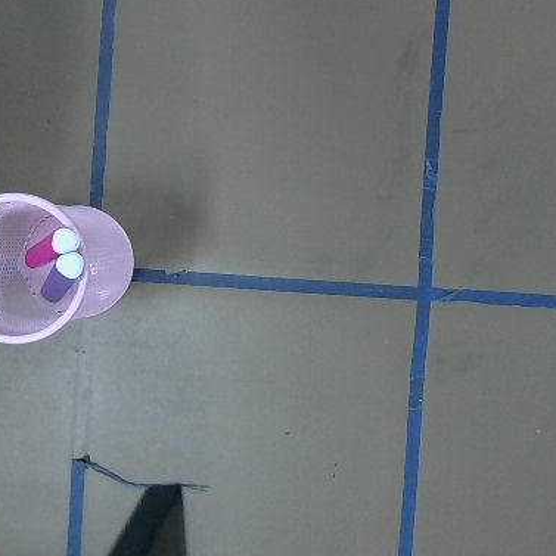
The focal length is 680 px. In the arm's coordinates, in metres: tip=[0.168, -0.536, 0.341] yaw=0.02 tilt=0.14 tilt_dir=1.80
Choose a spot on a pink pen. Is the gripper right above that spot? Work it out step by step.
Pink pen: pixel (64, 241)
Spot straight below the gripper: (370, 347)
Error right in the image ≈ -0.175 m
Error up in the image ≈ 0.076 m
Image right, in the arm's axes = (cos(yaw), sin(yaw)) = (cos(0.02), sin(0.02)) = (1.000, 0.020)
Image up, in the arm's axes = (-sin(yaw), cos(yaw)) = (-0.020, 1.000)
Move = error right * image right + error up * image up = -0.175 * (1.000, 0.020) + 0.076 * (-0.020, 1.000) = (-0.177, 0.072) m
Goal = tip + move = (0.168, -0.536) + (-0.177, 0.072) = (-0.009, -0.464) m
Distance to move = sqrt((-0.177)^2 + 0.072^2) = 0.191 m
Lined up (within 0.02 m)? 0.191 >= 0.02, so no
